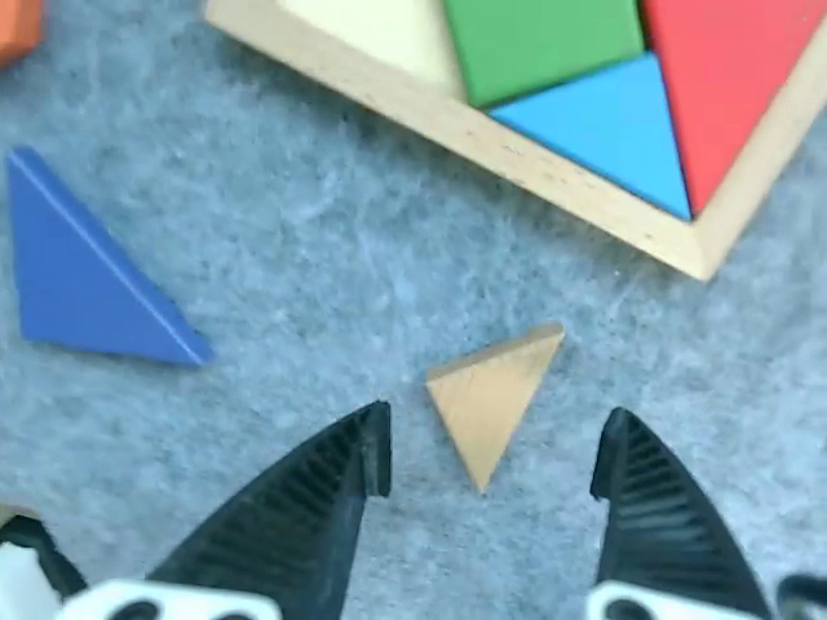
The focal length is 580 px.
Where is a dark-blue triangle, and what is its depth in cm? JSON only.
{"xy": [87, 300], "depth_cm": 13.8}
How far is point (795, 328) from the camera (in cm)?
13.4
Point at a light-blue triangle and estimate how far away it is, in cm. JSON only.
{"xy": [607, 119], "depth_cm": 11.7}
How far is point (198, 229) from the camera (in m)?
0.139
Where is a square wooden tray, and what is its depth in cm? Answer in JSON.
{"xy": [695, 248], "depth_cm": 12.4}
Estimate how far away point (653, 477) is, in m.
0.099
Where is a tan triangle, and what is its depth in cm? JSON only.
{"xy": [483, 390], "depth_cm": 13.7}
